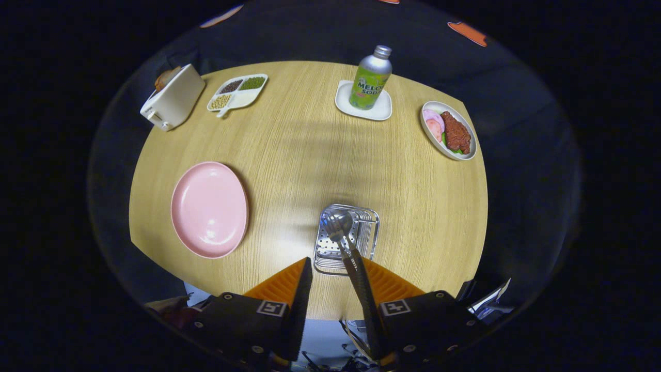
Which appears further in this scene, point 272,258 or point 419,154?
point 419,154

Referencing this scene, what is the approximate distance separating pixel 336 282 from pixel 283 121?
379mm

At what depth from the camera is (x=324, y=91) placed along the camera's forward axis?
0.345 metres

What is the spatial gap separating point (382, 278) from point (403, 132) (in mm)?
351

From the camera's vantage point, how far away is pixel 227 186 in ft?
0.896

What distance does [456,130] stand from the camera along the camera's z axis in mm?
320

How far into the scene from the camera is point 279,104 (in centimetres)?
32.7

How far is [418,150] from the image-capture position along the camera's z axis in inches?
13.06

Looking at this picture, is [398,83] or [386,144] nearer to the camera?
[386,144]

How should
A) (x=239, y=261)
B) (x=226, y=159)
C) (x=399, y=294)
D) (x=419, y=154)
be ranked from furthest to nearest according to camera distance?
1. (x=419, y=154)
2. (x=226, y=159)
3. (x=239, y=261)
4. (x=399, y=294)

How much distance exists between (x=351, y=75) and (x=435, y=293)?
53.8 cm

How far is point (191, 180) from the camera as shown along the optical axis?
25.9 centimetres

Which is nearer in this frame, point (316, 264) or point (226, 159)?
point (316, 264)

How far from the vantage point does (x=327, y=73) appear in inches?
14.20

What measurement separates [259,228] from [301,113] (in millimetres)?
280

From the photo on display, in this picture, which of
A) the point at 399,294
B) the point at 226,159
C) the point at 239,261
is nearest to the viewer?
the point at 399,294

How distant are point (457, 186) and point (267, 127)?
45.6 cm

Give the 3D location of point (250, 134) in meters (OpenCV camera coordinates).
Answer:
(-0.179, -0.142, 0.307)

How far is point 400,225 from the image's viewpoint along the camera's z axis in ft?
0.955

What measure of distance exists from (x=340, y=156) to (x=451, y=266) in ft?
1.214

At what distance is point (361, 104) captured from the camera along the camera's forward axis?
12.34 inches

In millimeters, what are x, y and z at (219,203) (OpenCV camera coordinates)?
(-218, 23, 268)

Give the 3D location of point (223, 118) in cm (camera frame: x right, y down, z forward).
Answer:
(-27.1, -21.0, 30.8)
